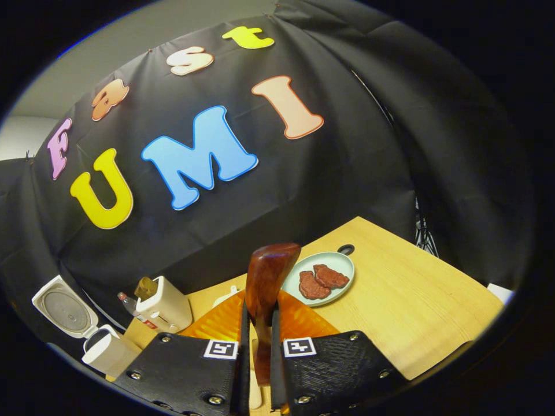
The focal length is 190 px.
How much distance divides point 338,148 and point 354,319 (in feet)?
2.082

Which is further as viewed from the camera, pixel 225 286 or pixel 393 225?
pixel 393 225

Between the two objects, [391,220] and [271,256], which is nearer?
[271,256]

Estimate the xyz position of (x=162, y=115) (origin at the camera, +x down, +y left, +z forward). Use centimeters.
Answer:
(-41.3, 43.1, 53.8)

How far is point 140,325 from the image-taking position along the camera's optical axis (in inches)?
19.61

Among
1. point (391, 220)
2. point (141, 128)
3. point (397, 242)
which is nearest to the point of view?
point (397, 242)

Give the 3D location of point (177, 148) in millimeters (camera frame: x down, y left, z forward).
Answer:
(-250, 361, 581)

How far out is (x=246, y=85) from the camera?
567mm

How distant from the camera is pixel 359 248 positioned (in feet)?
1.716

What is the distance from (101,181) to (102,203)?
0.363 ft

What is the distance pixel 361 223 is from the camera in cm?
64.9

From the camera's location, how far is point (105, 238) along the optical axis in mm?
549

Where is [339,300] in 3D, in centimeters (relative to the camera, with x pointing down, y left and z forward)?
(24.8, -15.3, 37.8)

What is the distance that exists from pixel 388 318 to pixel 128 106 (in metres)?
1.150

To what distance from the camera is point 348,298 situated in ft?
1.216

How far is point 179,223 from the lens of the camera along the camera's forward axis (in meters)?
0.635

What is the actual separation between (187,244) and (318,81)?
90.0cm

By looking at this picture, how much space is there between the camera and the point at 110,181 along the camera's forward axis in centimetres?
52.0

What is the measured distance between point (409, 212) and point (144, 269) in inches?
47.52

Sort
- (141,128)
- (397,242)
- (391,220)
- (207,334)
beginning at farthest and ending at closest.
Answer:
(391,220) → (141,128) → (397,242) → (207,334)

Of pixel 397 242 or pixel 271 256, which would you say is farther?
pixel 397 242

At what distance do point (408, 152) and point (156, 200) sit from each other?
0.978 meters

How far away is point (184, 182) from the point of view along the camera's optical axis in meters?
0.615
